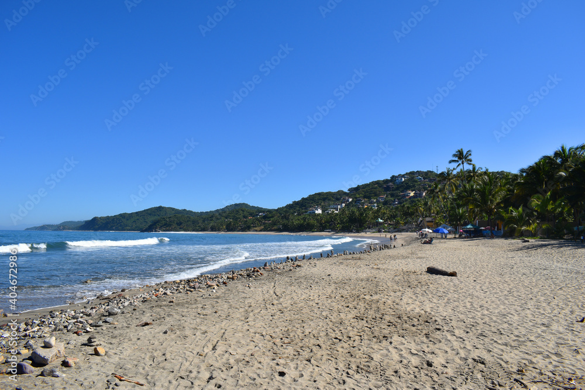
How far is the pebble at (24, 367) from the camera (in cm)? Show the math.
Edges: (16, 368), (34, 368)
True span ≈ 24.7 cm
Span in the image = 34 - 16 = 18 px
Focal length ≈ 310 px
Depth = focal length * true span / span in the image = 310 * 24.7 / 18 = 425.4 cm
